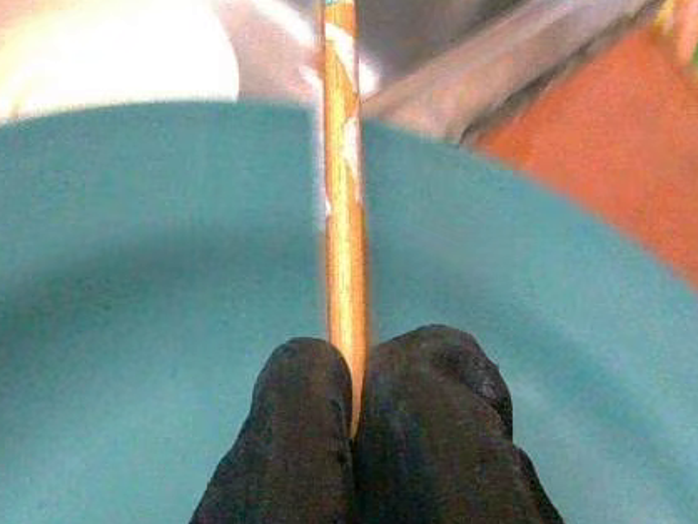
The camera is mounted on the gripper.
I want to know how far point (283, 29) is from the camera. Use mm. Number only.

471

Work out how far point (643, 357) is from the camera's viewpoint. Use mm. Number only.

152

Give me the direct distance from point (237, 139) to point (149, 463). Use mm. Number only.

68

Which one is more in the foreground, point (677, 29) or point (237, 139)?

point (237, 139)

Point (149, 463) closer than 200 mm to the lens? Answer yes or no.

Yes

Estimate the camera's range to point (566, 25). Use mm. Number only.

301

